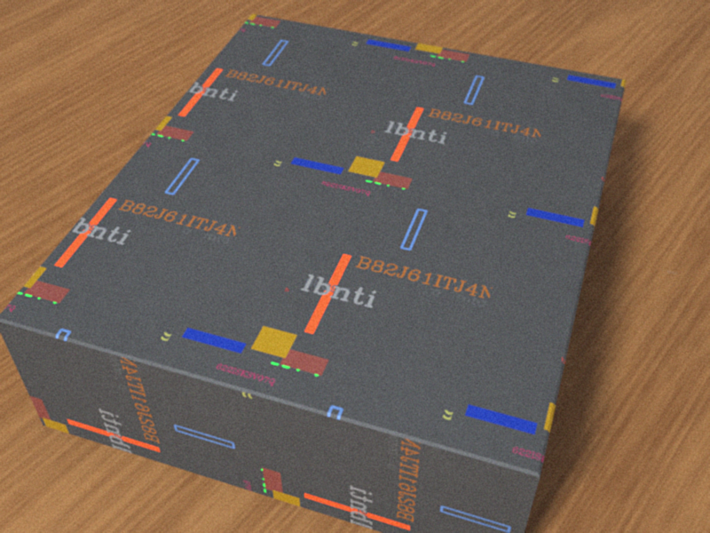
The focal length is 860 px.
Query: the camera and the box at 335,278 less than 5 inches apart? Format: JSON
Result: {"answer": false}
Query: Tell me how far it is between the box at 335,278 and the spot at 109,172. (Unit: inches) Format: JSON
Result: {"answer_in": 7.0}
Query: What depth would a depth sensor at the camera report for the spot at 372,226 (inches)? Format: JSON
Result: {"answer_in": 11.6}
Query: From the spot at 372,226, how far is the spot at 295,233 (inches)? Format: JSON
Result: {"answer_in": 1.0}
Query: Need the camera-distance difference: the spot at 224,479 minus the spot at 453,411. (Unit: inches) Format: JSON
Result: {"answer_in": 1.9}
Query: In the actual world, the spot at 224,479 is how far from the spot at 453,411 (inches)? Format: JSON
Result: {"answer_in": 3.6}
